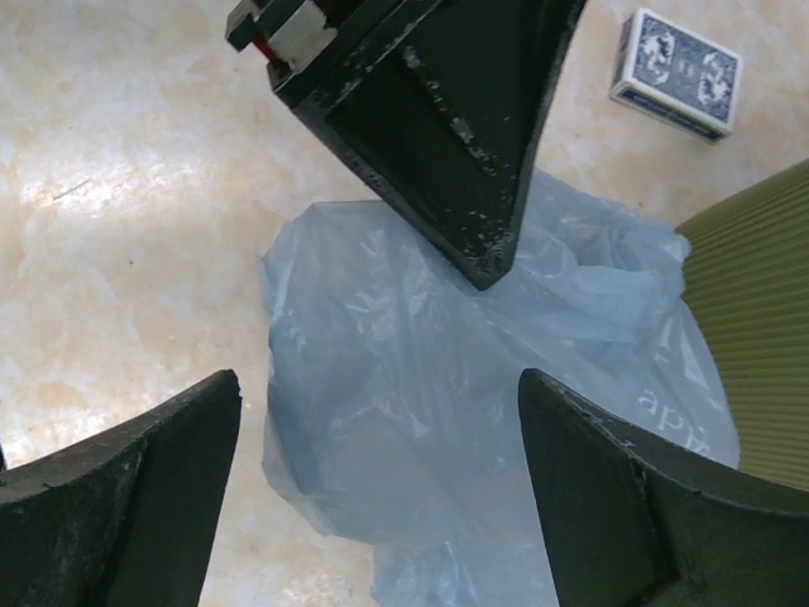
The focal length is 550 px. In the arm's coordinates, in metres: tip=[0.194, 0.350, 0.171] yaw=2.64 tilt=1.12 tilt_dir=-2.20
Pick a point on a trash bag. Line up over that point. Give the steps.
Trash bag: at (402, 348)
Spot straight below the gripper: (374, 384)
Gap right in the picture ≈ 0.007 m
Gap up in the picture ≈ 0.010 m
Picture right, in the arm's axes = (cos(yaw), sin(yaw)) = (cos(2.64), sin(2.64)) = (-0.877, 0.481)
Picture up, in the arm's axes = (-sin(yaw), cos(yaw)) = (-0.481, -0.877)
Move = gap right · picture right + gap up · picture up = 0.007 · (-0.877, 0.481) + 0.010 · (-0.481, -0.877) = (-0.011, -0.005) m
Goal = tip + move = (0.194, 0.350) + (-0.011, -0.005) = (0.183, 0.345) m
Length of the move = √((-0.011)² + (-0.005)²) = 0.012 m
Lined up to begin with (within 0.02 m)? 0.012 < 0.02, so yes
